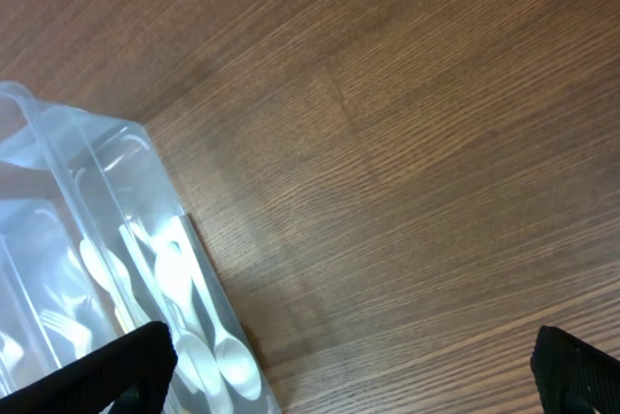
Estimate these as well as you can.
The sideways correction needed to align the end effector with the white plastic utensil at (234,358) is 4 inches to the left.
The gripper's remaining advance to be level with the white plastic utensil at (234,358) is 6 inches.
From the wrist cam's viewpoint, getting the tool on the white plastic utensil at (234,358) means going down.
